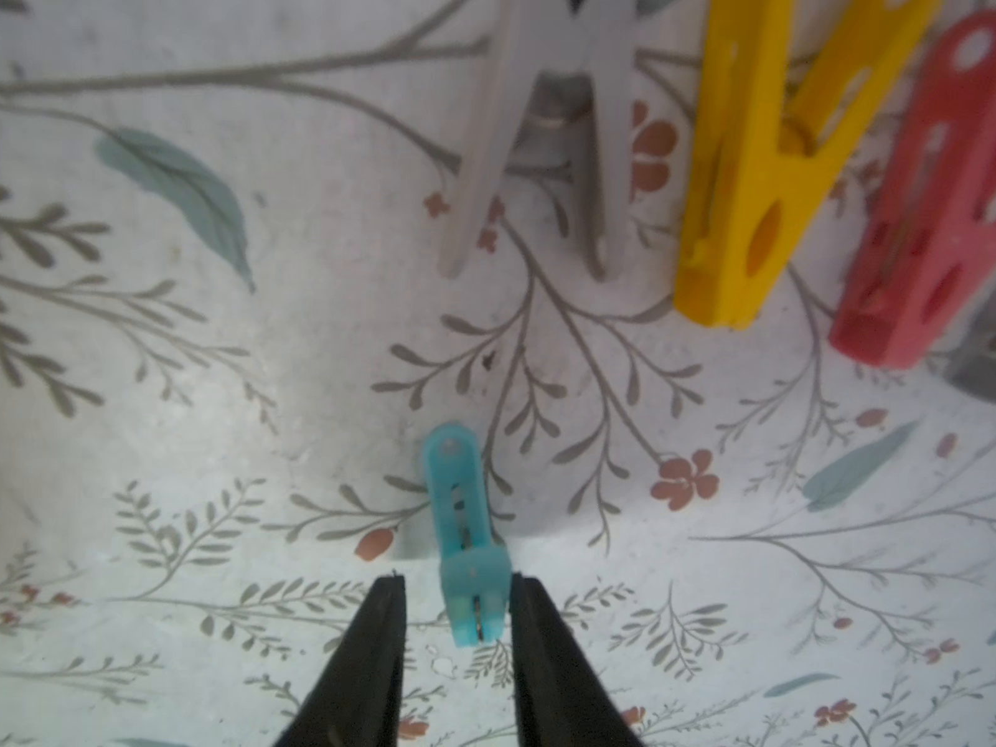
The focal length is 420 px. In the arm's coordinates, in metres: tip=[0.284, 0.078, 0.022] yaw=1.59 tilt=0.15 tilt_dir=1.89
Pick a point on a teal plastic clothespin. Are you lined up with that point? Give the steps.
Teal plastic clothespin: at (460, 512)
Going straight down, the gripper lands at: (458, 604)
Gap right in the image ≈ 0.001 m
Gap up in the image ≈ 0.018 m
Image right, in the arm's axes = (cos(yaw), sin(yaw)) = (cos(1.59), sin(1.59)) = (-0.019, 1.000)
Image up, in the arm's axes = (-sin(yaw), cos(yaw)) = (-1.000, -0.019)
Move = gap right × image right + gap up × image up = 0.001 × (-0.019, 1.000) + 0.018 × (-1.000, -0.019) = (-0.018, 0.001) m
New position = tip + move = (0.284, 0.078) + (-0.018, 0.001) = (0.266, 0.079) m
Length of the move = √((-0.018)² + 0.001²) = 0.018 m
Lined up (within 0.02 m)? 0.018 < 0.02, so yes
